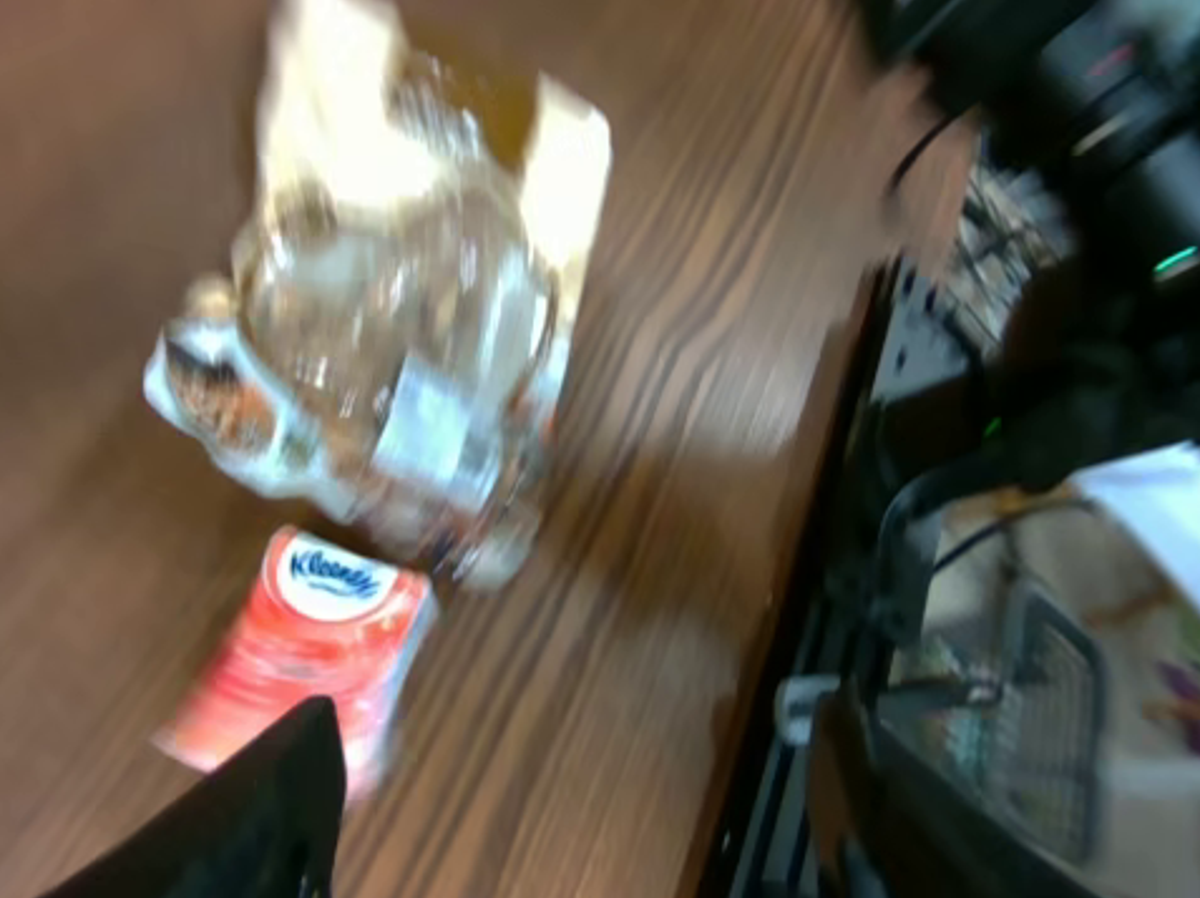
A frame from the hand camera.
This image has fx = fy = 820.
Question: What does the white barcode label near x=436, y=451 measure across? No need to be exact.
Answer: about 0.04m

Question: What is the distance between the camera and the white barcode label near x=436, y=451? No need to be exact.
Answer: about 0.28m

